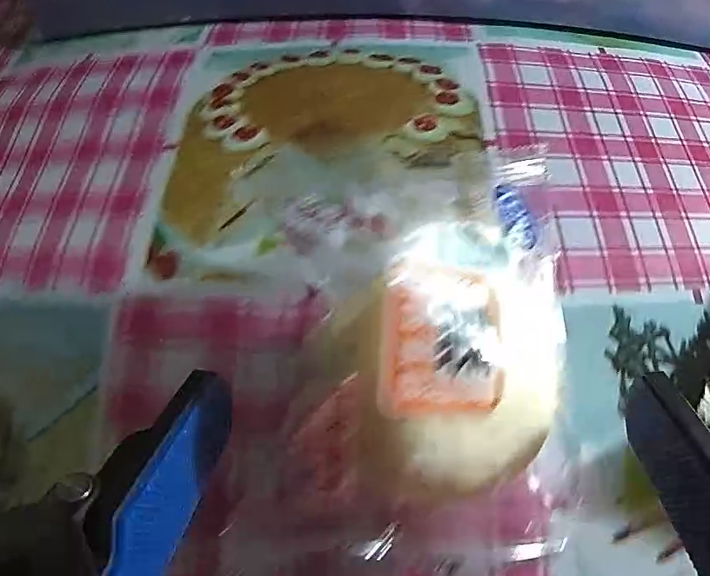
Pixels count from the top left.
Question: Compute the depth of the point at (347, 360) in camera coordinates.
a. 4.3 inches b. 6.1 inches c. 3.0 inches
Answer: a

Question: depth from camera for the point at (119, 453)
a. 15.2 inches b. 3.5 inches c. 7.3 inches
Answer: b

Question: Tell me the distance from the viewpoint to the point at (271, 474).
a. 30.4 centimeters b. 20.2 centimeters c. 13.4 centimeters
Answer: c

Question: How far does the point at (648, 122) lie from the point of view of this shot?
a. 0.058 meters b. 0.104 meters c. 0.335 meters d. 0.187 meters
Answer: d

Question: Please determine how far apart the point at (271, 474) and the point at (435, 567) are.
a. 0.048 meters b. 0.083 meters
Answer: a

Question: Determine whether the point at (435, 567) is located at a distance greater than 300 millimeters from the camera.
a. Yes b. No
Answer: b

